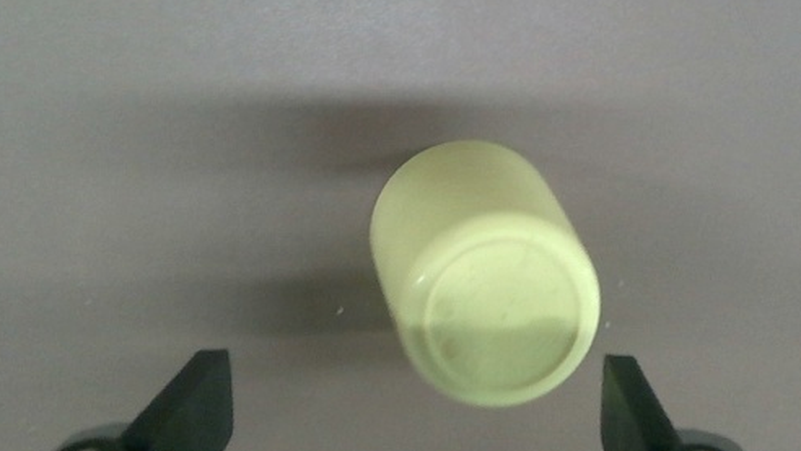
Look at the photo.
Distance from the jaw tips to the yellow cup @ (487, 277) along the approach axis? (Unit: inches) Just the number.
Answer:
0.4
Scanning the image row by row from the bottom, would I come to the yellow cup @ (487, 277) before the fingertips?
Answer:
no
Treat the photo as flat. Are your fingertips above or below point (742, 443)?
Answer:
above
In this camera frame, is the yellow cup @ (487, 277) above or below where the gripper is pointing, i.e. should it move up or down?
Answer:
up
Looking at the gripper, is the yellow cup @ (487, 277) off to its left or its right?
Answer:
right
